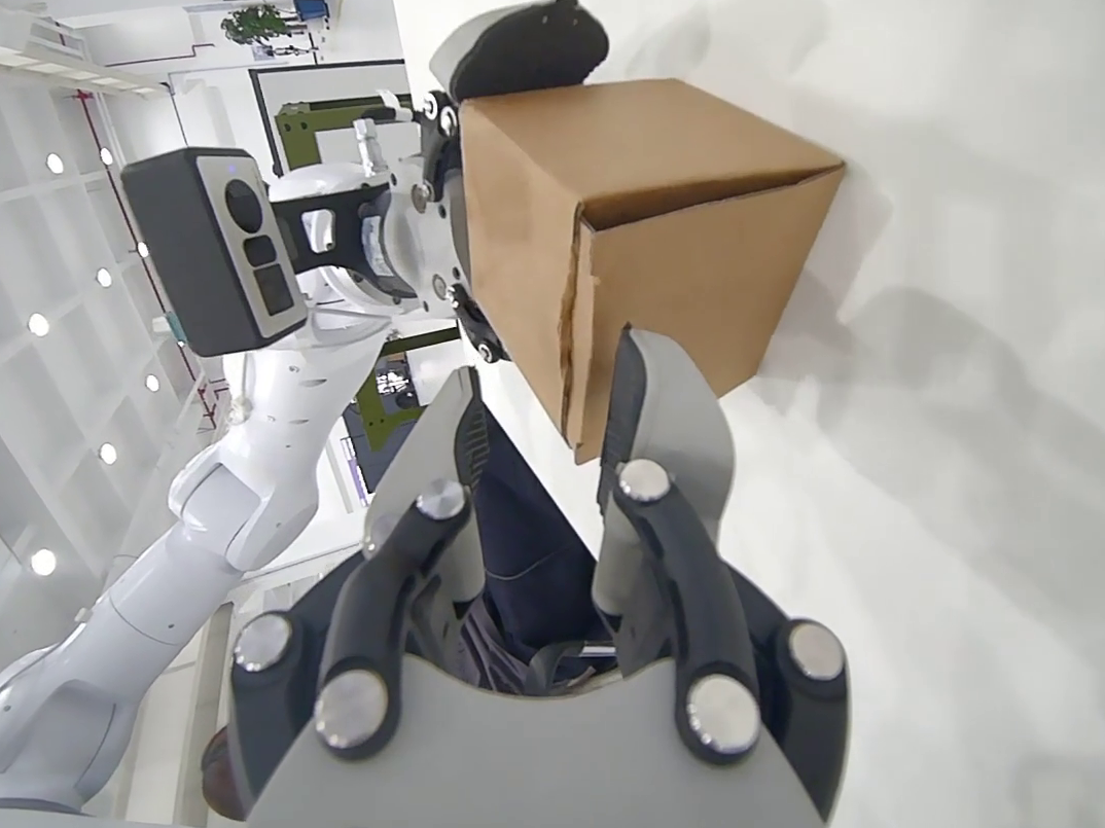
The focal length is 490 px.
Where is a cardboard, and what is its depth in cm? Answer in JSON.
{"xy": [652, 205], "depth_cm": 11.1}
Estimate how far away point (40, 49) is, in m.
4.34
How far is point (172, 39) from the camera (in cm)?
516.6
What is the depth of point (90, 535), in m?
4.51
